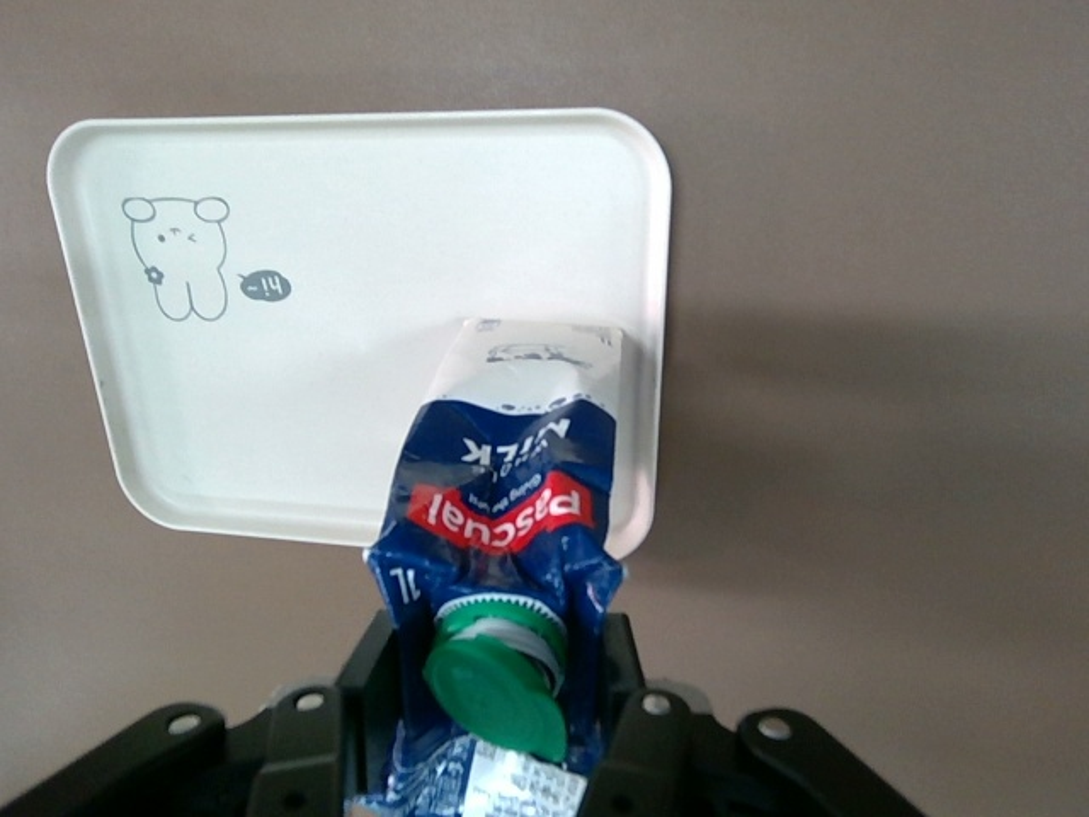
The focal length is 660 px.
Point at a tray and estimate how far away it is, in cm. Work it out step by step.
Pixel: (278, 273)
Edge pixels: (359, 114), (359, 545)
Size in pixels = 545 - 114 = 431 px
Physical size ~ 22.3 cm
Distance = focal length * physical size / size in pixels = 660 * 22.3 / 431 = 34.1 cm
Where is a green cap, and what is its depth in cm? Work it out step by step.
Pixel: (489, 685)
Edge pixels: (495, 594), (495, 742)
Size in pixels = 742 - 594 = 148 px
Physical size ~ 3.0 cm
Distance = focal length * physical size / size in pixels = 660 * 3.0 / 148 = 13.4 cm
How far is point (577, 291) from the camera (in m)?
0.311
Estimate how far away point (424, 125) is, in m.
0.298
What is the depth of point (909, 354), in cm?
29.8
